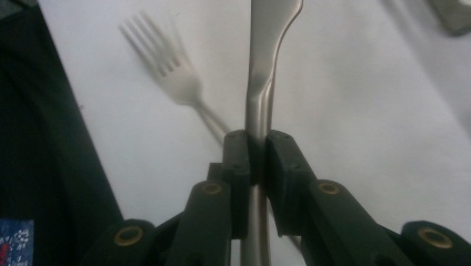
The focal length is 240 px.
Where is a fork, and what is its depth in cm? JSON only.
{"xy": [162, 54], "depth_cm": 17.0}
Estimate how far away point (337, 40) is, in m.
0.164
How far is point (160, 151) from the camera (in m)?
0.161
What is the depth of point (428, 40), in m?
0.160
